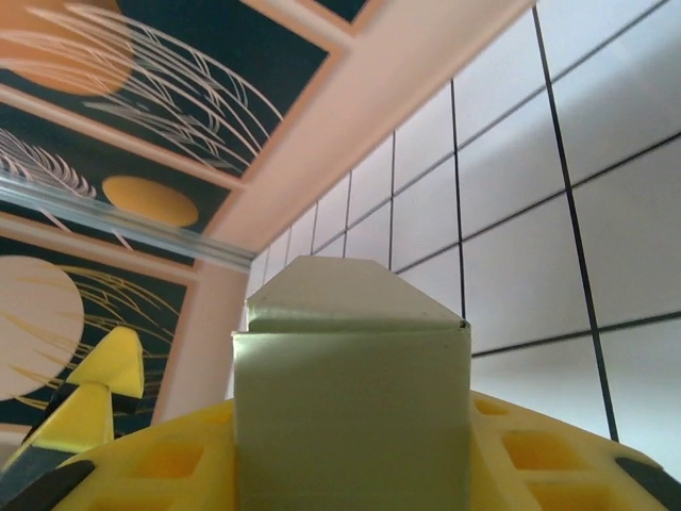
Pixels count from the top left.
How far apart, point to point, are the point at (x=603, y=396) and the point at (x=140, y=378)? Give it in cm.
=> 33.2 cm.
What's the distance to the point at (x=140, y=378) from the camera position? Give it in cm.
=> 34.7 cm.
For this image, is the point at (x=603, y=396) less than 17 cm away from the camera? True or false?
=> False.
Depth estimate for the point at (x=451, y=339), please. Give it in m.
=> 0.073 m.
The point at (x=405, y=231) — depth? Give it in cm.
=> 44.1 cm.
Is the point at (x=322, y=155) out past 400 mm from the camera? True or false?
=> True.
